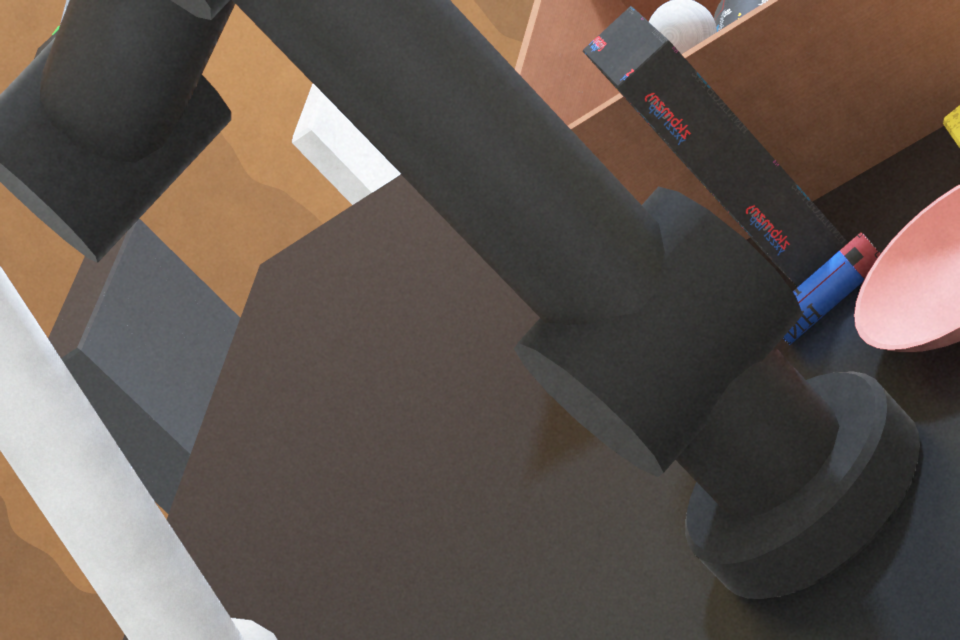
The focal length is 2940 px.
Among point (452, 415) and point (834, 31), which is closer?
point (834, 31)

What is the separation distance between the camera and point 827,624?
4.568ft

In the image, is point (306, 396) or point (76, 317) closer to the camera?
point (306, 396)

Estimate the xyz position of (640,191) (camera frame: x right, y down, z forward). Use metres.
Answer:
(0.095, -0.076, 1.733)

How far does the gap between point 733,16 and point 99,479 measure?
0.583m

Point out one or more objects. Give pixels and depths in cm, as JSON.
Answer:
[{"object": "battery", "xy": [832, 283], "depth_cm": 159.6}]

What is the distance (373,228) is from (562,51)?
1.088 feet

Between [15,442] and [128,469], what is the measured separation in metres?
0.061

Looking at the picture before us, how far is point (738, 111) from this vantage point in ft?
5.538

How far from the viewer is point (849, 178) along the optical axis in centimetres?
170.3

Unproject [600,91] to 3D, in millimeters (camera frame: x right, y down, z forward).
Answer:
(78, -148, 1912)

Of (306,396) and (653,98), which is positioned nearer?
(653,98)

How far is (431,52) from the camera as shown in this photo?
1.323 meters

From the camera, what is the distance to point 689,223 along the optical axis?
1388 millimetres

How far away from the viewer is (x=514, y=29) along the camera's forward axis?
167.91 inches

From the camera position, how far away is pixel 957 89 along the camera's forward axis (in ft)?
5.430

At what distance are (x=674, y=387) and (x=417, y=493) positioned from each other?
0.454m

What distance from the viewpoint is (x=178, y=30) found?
1.373 m
